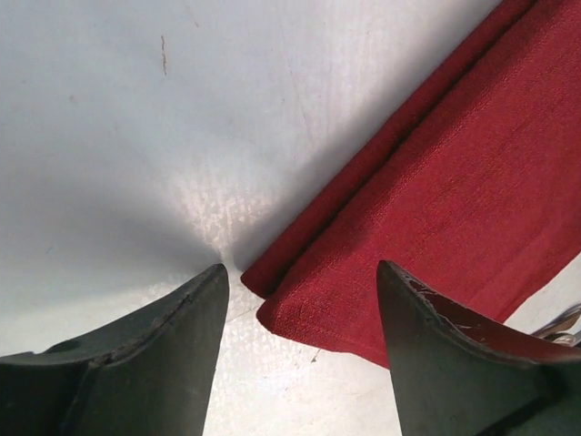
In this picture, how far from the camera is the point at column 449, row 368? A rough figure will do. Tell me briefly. The camera is 3 inches from the point at column 449, row 368.
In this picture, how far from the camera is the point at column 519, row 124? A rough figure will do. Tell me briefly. It's roughly 7 inches from the lens.
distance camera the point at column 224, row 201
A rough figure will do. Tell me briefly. 5 inches, roughly.
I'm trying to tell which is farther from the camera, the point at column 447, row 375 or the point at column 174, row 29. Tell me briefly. It's the point at column 174, row 29.
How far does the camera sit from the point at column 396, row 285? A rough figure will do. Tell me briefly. The point at column 396, row 285 sits about 4 inches away.
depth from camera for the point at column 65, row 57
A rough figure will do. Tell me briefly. The depth is 4 inches.
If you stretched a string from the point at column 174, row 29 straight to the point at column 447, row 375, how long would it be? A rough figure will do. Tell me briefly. Estimated: 4 inches.
